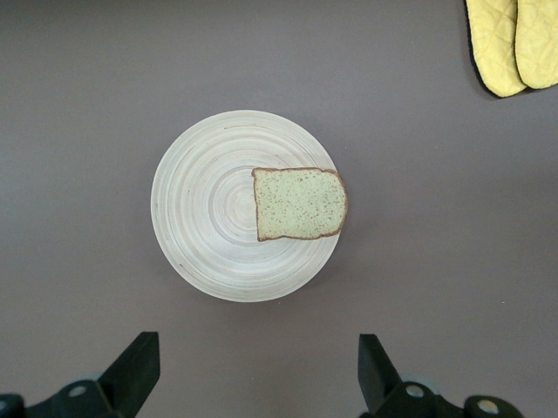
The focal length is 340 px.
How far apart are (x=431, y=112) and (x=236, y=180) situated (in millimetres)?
326

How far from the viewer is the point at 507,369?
59.0 centimetres

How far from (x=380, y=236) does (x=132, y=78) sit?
46.9 cm

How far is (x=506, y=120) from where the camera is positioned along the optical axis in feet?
1.743

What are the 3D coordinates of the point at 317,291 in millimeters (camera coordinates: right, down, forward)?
(61, 133, 573)

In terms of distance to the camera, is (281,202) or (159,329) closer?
(281,202)

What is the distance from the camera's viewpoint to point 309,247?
0.537 meters

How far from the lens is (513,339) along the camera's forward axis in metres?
0.582

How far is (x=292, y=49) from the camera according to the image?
0.520 m

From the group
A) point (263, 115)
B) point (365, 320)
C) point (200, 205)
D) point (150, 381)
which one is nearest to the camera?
point (150, 381)

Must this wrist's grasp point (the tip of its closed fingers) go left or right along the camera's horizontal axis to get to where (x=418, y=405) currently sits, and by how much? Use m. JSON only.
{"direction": "right", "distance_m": 0.050}

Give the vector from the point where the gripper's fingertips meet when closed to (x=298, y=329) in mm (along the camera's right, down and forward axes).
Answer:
(39, 139, 417)

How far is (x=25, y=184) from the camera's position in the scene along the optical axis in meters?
0.545

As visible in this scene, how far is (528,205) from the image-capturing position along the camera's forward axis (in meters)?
0.547

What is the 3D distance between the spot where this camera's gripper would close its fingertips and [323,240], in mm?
373

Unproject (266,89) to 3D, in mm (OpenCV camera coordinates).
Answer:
(-24, -194, 530)

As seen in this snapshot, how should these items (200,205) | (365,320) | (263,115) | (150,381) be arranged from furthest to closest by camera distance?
(365,320)
(200,205)
(263,115)
(150,381)

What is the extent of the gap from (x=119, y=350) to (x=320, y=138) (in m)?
0.500

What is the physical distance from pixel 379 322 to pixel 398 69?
417mm

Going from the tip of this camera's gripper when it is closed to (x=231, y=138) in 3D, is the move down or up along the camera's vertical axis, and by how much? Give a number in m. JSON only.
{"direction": "up", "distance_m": 0.176}

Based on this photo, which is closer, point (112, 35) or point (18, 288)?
point (112, 35)

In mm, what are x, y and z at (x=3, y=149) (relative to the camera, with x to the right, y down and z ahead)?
(-447, -102, 537)

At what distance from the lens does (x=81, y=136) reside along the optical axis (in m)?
0.536

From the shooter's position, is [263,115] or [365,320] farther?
[365,320]

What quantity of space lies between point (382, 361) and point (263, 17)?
20.91 inches

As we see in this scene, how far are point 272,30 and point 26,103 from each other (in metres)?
0.403

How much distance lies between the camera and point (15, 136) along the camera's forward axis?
1.754 ft
